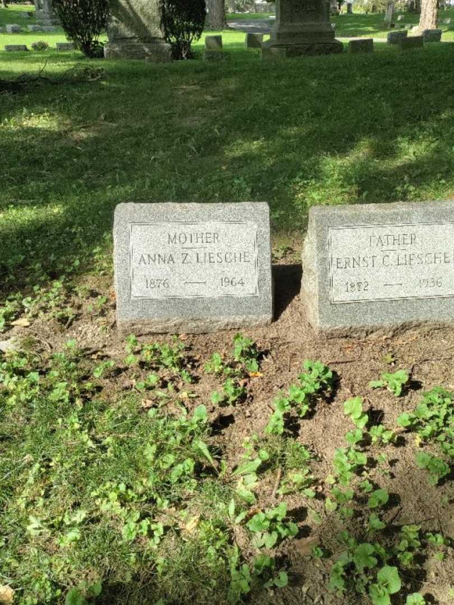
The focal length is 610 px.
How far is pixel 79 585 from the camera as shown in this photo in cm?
252

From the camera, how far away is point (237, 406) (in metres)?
3.55

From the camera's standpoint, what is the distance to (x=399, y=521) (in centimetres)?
279

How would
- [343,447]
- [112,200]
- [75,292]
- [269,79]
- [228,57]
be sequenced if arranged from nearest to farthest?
[343,447]
[75,292]
[112,200]
[269,79]
[228,57]

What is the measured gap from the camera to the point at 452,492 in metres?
2.91

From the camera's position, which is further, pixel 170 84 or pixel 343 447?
pixel 170 84

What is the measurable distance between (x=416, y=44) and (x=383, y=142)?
7670 millimetres

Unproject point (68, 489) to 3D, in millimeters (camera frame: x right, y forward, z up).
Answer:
(-767, 2959, -908)

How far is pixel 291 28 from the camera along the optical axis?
12125 millimetres

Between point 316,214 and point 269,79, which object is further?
point 269,79

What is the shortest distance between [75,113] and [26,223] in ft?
11.1

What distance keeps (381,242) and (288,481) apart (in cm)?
173

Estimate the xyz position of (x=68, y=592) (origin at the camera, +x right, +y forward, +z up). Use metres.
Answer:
(-0.64, 2.48, -1.18)

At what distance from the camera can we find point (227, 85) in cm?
979

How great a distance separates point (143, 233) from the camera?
13.2 feet

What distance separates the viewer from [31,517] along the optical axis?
2805mm

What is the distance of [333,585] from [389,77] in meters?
8.81

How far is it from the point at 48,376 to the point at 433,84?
7.81 m

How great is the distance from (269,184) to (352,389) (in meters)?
3.55

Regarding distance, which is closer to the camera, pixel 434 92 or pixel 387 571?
pixel 387 571

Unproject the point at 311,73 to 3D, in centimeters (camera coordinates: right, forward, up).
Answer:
(140, 1011, 380)

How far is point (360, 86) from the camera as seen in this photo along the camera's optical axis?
923 centimetres

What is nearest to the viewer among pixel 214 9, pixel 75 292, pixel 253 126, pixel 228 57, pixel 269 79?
pixel 75 292
